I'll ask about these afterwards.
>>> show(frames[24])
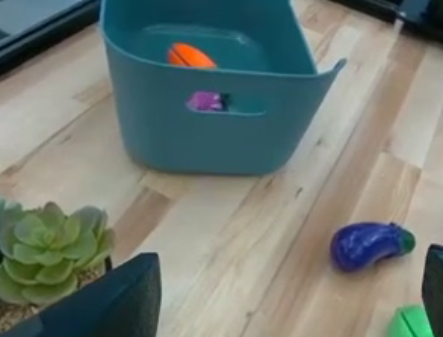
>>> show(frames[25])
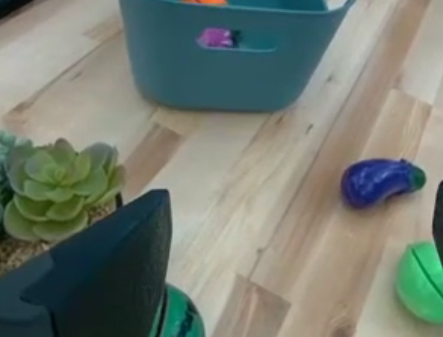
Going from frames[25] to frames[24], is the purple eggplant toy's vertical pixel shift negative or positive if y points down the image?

positive

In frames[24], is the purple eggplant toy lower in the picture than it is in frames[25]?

yes

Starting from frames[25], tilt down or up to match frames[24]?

up

